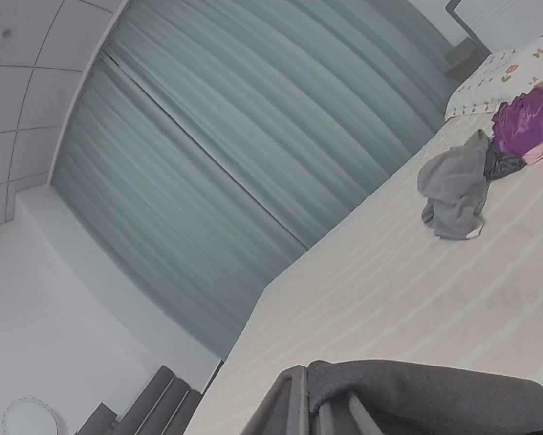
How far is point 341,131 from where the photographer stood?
1.55 meters

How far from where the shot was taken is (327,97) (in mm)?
1522

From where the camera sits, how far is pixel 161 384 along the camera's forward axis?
6.406 feet

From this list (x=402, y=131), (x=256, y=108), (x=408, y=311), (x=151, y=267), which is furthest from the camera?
(x=151, y=267)

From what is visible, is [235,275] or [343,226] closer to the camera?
[343,226]

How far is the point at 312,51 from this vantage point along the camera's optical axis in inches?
57.57

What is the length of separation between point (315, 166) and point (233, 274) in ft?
3.65

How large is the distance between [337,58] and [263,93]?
1.742ft

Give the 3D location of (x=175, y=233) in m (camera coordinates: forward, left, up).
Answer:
(2.142, 0.831, -0.131)

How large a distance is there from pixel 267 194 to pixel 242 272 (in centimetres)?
69.5

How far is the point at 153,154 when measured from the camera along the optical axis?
198.0 cm

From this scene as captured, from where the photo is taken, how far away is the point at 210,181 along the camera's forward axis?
1902mm

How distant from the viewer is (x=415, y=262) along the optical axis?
1.609 ft

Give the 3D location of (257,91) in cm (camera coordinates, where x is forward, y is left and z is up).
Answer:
(162.6, 10.5, 84.6)

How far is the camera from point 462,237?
395 mm

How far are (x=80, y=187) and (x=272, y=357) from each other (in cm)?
270.3

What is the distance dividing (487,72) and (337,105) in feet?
2.94

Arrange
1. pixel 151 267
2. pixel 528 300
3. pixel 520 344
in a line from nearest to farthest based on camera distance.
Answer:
pixel 520 344
pixel 528 300
pixel 151 267

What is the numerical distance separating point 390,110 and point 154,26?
190.0 cm

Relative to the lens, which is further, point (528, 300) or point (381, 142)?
point (381, 142)

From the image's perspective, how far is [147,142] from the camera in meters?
1.96

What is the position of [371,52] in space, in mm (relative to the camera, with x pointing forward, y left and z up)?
(1371, -598, 1058)
